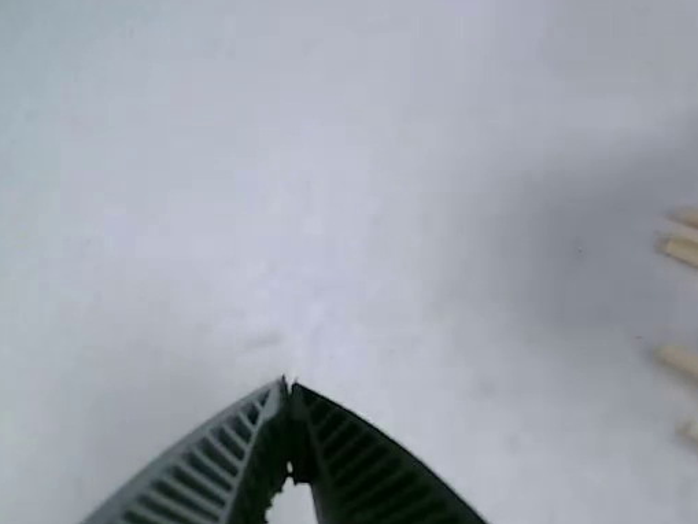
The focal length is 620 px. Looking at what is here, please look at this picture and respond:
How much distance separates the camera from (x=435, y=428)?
0.188 meters

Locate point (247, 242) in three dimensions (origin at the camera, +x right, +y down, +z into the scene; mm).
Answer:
(-38, -7, 230)

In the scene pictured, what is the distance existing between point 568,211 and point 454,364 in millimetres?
66

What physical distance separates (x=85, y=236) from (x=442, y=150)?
0.143m

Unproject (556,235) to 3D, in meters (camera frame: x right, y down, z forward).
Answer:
(0.068, -0.009, 0.211)

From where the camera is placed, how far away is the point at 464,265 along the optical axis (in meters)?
0.212

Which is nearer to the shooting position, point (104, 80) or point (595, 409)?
point (595, 409)

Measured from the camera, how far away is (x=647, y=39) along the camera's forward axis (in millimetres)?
245

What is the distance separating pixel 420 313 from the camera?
0.677 ft

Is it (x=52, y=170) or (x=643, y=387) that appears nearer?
(x=643, y=387)

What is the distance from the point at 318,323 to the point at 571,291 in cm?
8.1

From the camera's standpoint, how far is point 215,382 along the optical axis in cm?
20.4

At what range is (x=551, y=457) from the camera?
180 mm

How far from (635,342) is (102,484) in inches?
6.68

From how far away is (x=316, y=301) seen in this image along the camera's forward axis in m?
0.214

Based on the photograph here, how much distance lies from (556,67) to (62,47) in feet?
0.745

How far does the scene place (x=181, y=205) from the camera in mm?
242

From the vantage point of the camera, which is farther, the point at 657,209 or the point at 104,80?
the point at 104,80

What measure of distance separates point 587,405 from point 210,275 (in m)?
0.131

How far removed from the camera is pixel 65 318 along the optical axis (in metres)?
0.225

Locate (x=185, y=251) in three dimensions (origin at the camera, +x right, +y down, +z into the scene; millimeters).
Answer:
(-62, -4, 232)
